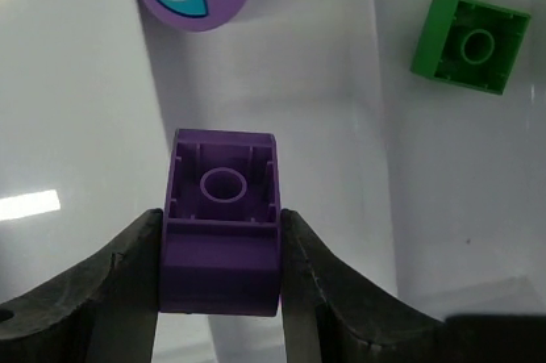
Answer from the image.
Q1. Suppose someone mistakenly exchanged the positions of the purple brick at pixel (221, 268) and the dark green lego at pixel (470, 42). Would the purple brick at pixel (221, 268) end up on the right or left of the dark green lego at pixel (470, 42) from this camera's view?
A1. Right

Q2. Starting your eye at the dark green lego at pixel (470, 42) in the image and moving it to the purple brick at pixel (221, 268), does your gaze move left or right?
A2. Left

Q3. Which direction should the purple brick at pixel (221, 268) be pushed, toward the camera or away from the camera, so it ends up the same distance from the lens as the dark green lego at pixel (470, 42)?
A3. Away from the camera

